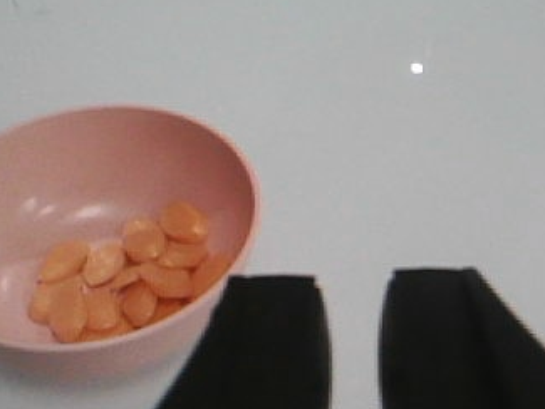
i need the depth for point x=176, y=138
The depth is 397 millimetres.
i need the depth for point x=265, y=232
The depth is 412 millimetres.
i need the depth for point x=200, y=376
The depth is 86 millimetres.
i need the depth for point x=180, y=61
The depth is 511 millimetres.
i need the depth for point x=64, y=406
The depth is 351 millimetres.
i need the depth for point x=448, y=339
The depth is 93 millimetres.
